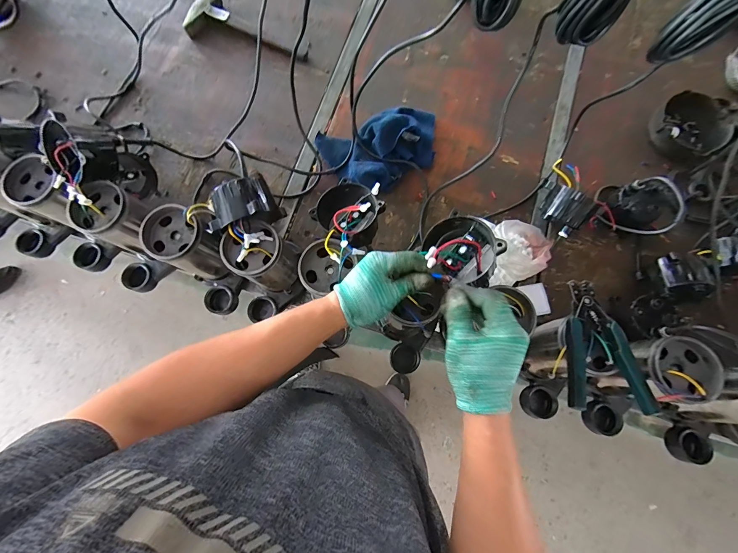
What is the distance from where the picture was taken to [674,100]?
27.42 inches

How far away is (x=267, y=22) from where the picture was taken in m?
0.800

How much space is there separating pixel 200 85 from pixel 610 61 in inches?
38.31

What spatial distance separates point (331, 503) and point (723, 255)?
786 mm

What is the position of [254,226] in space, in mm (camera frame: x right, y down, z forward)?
(-180, -78, 510)

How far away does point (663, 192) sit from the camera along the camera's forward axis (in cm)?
62.5

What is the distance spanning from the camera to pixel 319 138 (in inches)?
28.81

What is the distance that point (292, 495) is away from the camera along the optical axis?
23.9 centimetres

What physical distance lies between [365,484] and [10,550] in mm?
226

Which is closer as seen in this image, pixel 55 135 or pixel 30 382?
pixel 55 135

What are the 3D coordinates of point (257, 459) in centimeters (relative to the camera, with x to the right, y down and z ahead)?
(-9.0, 14.8, 26.4)

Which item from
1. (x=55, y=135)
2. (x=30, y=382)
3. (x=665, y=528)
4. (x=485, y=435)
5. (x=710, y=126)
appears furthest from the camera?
(x=30, y=382)

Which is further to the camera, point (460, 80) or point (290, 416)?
point (460, 80)

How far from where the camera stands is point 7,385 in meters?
1.364

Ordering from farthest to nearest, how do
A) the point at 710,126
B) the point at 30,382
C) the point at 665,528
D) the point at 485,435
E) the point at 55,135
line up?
the point at 30,382 → the point at 665,528 → the point at 710,126 → the point at 55,135 → the point at 485,435

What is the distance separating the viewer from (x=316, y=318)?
39.3 centimetres

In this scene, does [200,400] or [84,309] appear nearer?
[200,400]

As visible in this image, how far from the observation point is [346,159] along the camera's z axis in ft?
2.333

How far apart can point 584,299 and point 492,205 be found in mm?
294

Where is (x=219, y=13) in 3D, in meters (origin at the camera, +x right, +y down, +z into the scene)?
(-0.370, -0.650, 0.806)

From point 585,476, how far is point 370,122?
1467mm

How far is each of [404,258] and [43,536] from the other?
353 millimetres

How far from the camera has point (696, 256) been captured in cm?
58.7
